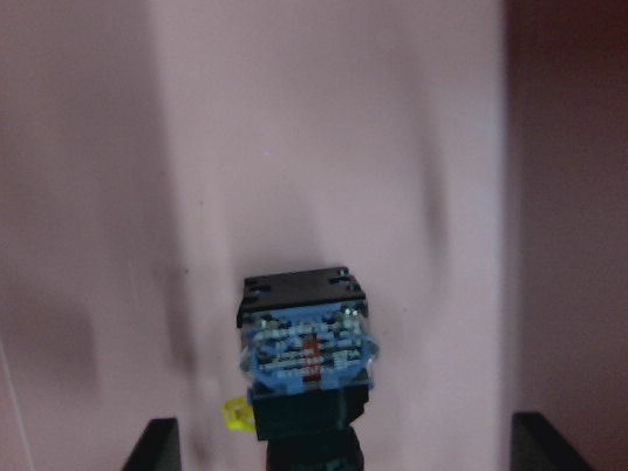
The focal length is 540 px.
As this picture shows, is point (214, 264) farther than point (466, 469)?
No

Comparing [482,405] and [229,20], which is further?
[482,405]

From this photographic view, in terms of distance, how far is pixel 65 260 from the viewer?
0.153 m

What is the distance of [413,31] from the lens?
0.490 ft

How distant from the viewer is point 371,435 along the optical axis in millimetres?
183

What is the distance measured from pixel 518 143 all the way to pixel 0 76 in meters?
0.144

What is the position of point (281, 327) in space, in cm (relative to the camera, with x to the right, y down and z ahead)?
(-0.8, 2.3, 13.9)

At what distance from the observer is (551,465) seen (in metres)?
0.123

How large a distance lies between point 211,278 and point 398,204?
0.196 ft

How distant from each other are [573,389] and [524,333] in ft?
0.098

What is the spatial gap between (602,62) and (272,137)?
9.8 cm

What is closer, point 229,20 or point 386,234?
point 229,20

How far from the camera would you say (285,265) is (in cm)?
16.3

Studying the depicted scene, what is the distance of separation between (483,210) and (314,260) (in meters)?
0.053

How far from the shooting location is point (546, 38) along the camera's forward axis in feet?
0.506

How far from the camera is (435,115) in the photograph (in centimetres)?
15.6

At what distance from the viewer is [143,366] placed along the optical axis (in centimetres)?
16.6

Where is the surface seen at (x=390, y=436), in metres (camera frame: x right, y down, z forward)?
(0.026, 0.068, 0.184)

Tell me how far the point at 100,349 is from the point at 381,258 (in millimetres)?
89

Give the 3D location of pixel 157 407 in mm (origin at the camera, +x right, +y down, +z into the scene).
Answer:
(-49, 54, 170)

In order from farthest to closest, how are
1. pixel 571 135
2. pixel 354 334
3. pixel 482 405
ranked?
pixel 482 405 > pixel 571 135 > pixel 354 334

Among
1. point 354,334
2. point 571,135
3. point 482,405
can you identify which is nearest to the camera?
point 354,334

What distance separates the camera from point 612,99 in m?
0.161
